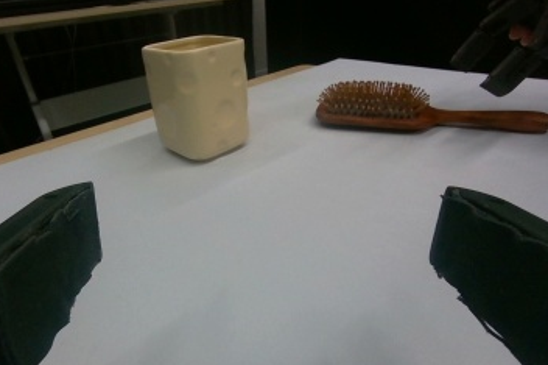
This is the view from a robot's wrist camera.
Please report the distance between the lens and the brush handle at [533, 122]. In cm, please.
34.7 centimeters

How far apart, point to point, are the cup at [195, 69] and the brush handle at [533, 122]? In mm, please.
349 millimeters

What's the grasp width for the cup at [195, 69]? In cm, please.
10.0 centimeters

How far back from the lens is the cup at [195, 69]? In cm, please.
30.1 centimeters

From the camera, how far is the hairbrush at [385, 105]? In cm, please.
36.9 centimeters

